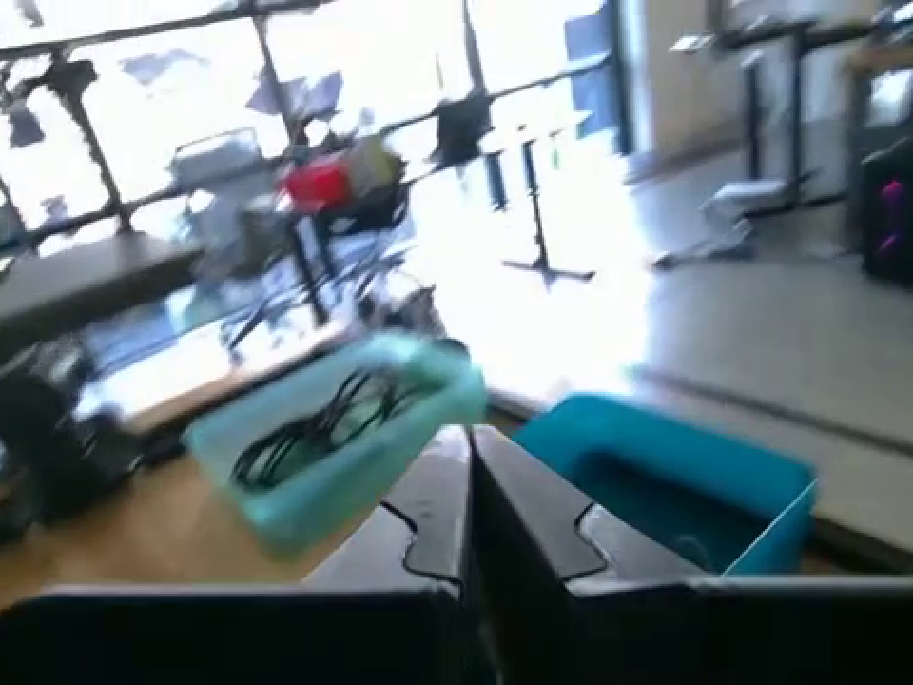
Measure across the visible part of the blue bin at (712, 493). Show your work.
Real size ≈ 19.5 cm
Edges: (514, 436), (805, 532)
Size in pixels = √((805 - 514)² + (532 - 436)²) = 306 px
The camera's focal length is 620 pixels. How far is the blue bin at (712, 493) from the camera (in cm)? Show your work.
Depth = focal length × real size / size in pixels = 620 × 19.5 / 306 = 39.5 cm
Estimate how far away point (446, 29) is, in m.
4.139
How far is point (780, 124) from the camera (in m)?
3.271
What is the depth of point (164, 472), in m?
0.677
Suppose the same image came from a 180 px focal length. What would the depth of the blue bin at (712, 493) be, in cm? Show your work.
Depth = focal length × real size / size in pixels = 180 × 19.5 / 306 = 11.5 cm
